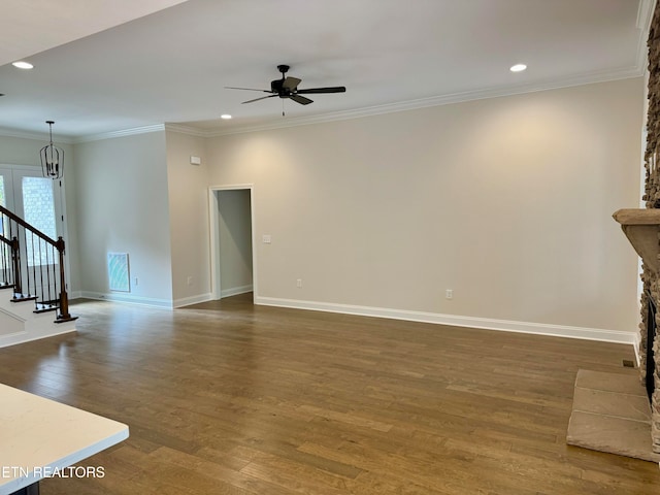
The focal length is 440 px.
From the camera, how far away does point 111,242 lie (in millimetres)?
7883

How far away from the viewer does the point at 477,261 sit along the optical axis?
18.3ft

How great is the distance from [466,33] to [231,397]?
3.53m

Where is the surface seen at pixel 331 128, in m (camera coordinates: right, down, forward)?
(0.02, -1.75, 6.52)

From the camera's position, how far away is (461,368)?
4121 mm

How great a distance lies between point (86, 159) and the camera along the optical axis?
26.6ft

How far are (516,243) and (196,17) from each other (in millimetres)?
4176

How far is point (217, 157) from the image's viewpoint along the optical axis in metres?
7.64

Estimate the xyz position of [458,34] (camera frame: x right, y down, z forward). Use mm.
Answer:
(1064, -1765, 3674)

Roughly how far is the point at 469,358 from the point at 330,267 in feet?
9.08

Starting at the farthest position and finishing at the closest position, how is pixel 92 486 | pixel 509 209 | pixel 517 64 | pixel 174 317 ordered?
pixel 174 317, pixel 509 209, pixel 517 64, pixel 92 486

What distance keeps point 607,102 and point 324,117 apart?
3.55 meters

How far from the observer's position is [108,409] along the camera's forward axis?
3.33m

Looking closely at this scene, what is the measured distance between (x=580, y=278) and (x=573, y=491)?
10.9ft

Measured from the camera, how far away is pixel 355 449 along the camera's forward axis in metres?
2.71

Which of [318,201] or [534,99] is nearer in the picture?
[534,99]

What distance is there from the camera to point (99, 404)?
342cm

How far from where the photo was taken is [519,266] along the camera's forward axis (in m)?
5.33

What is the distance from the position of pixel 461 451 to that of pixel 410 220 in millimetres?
3691

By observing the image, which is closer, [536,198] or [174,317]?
[536,198]

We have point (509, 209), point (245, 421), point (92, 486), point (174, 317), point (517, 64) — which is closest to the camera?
point (92, 486)

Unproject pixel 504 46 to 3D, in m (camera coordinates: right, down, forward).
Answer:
(1.57, -1.80, 3.99)

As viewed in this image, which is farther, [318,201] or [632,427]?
[318,201]
